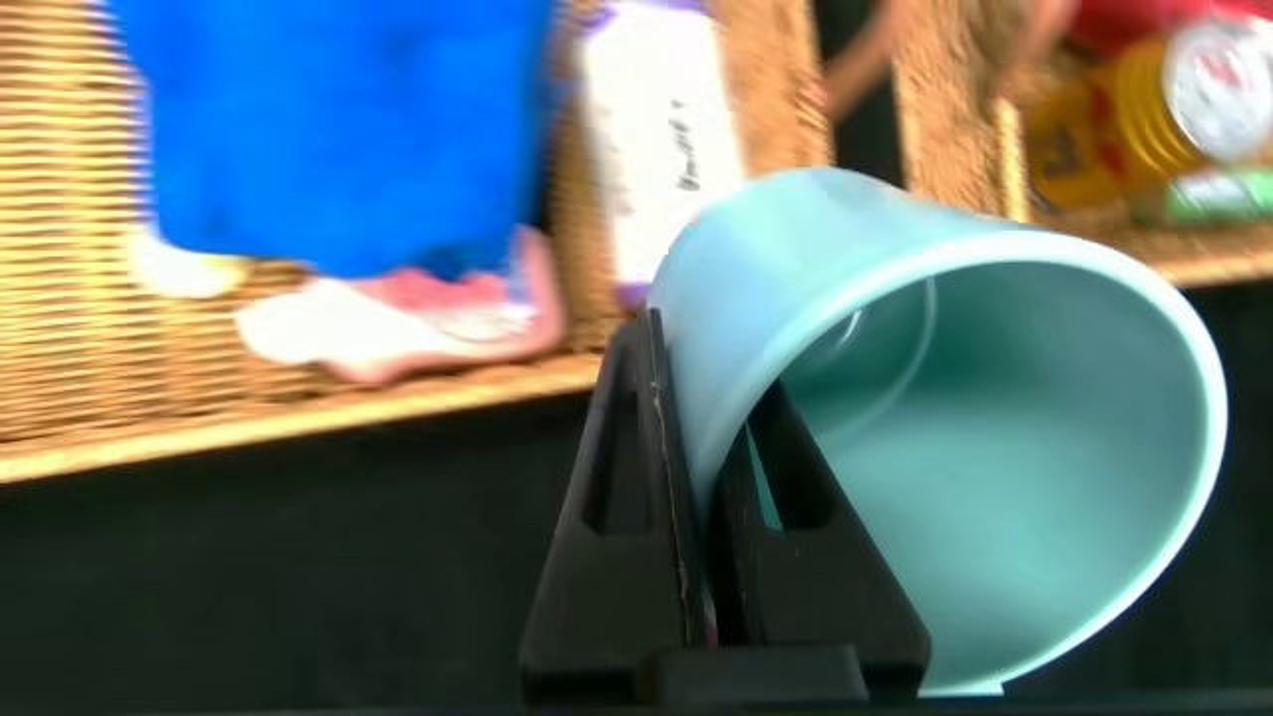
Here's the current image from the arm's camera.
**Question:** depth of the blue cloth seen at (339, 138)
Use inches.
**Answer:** 8.1 inches

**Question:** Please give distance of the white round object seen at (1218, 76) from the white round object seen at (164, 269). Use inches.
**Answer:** 17.5 inches

